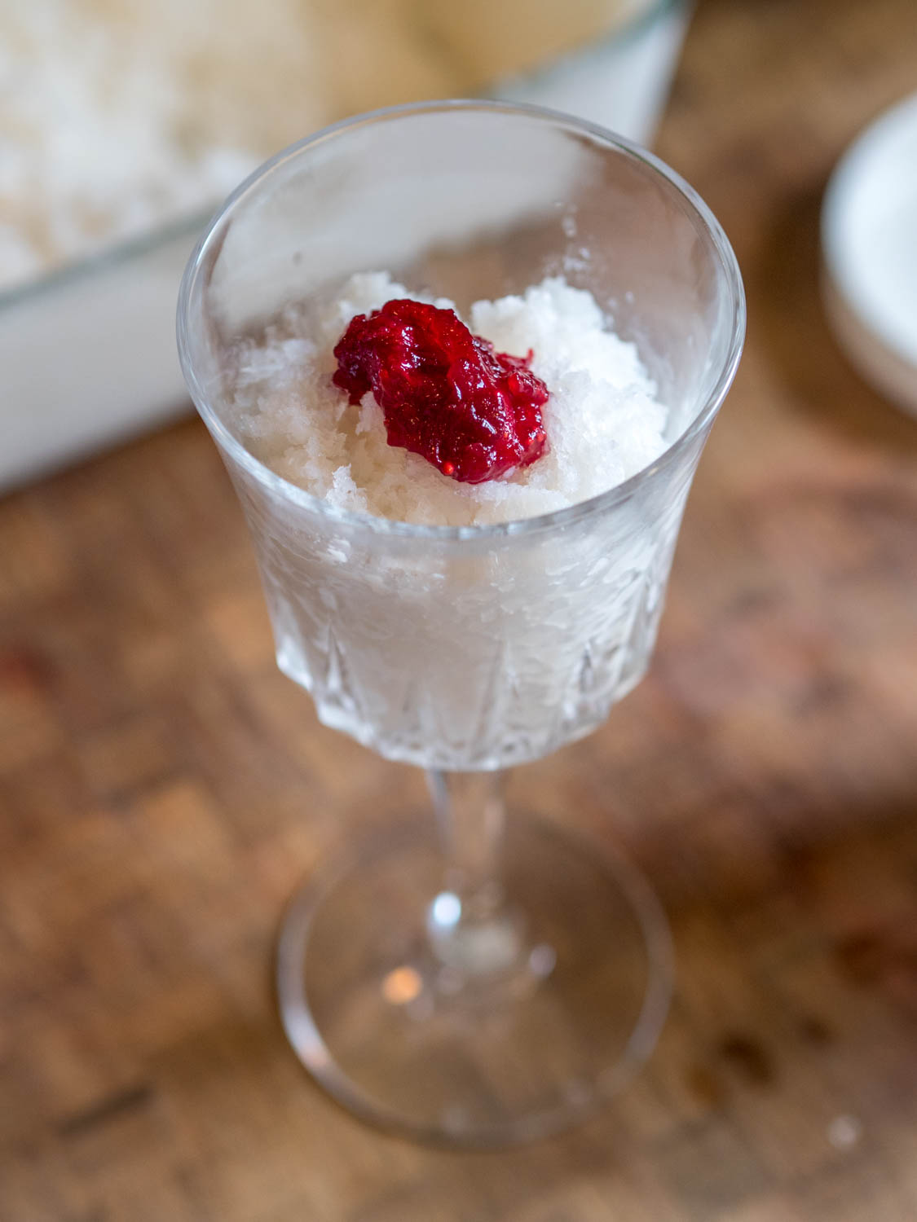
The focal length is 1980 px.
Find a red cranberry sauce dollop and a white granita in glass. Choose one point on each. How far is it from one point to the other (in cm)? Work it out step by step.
Red cranberry sauce dollop: at (444, 390), depth ≈ 25.7 cm
White granita in glass: at (440, 593), depth ≈ 26.1 cm
Offset in the image plane ≈ 2.6 cm
Depth offset = 26.1 − 25.7 = 0.4 cm
Straight-line distance = √(offset in the image plane² + depth offset²) = √(2.6² + 0.4²) = 2.6 cm
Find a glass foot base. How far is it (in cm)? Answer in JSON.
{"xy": [483, 1002], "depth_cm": 38.9}
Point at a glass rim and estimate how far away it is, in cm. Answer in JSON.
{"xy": [489, 528], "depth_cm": 24.8}
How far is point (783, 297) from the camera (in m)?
0.476
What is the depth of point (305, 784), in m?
0.404
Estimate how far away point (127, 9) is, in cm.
45.5
